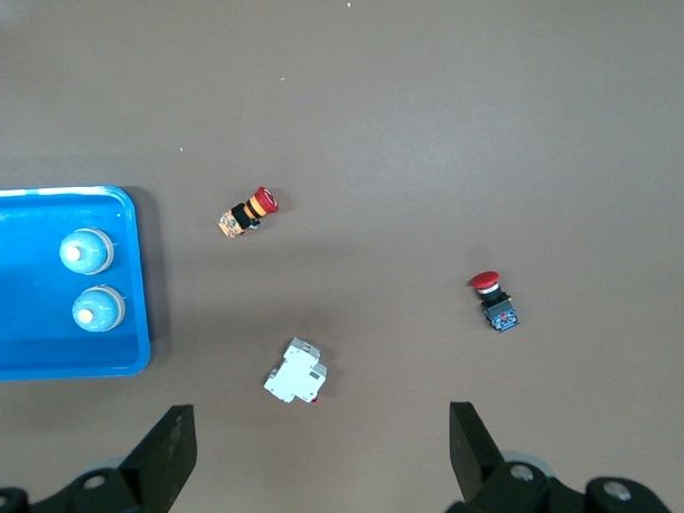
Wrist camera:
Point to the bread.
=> I don't see any bread in this image.
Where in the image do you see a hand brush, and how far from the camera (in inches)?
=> I don't see any hand brush in this image.
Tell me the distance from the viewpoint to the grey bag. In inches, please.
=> I'd need a view that shows the grey bag, and this one doesn't.
Point to the white block, then give the depth in inches.
=> (294, 371), 23.4 inches
